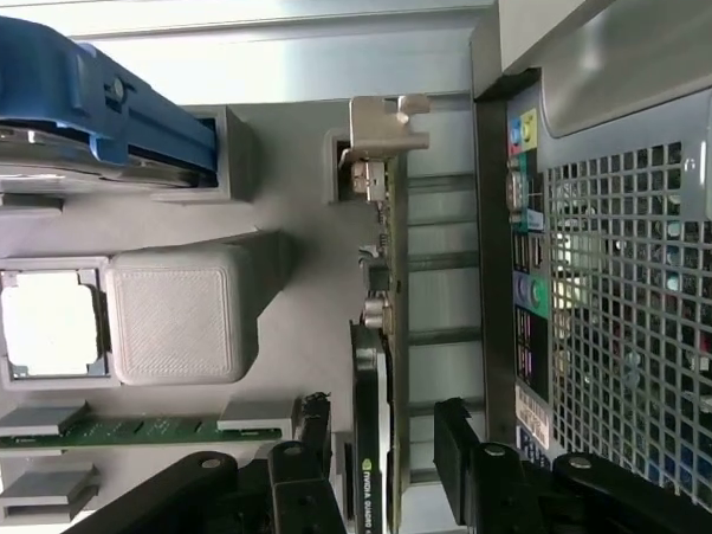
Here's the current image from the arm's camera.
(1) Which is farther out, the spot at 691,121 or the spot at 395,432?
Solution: The spot at 395,432.
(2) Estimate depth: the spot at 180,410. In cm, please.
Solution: Roughly 24.2 cm.
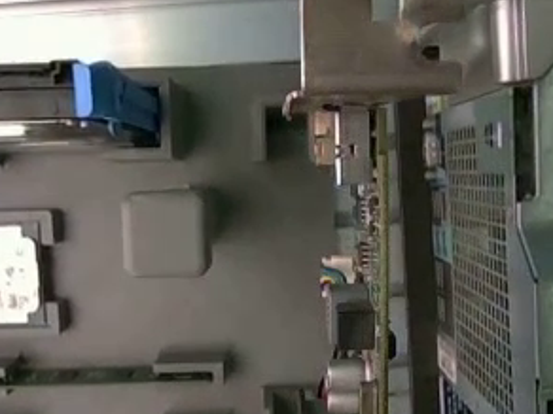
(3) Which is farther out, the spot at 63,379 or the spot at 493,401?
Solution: The spot at 63,379.
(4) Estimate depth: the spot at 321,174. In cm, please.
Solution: Roughly 39.3 cm.
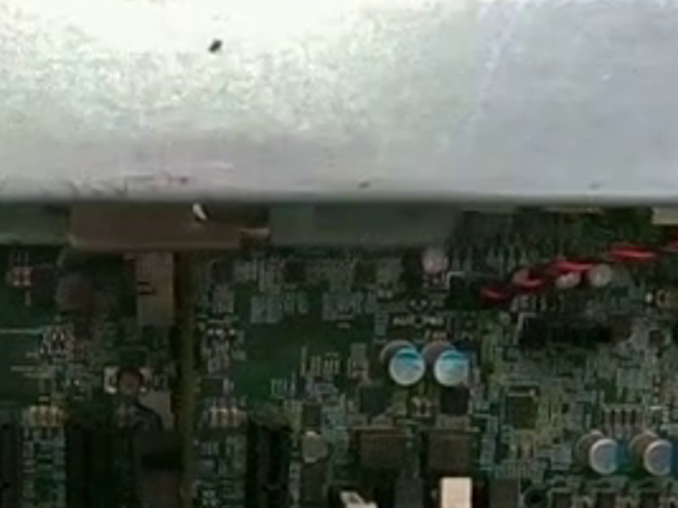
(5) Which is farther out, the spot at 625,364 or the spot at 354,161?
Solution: The spot at 625,364.
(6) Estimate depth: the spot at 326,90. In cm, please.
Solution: Roughly 7.4 cm.
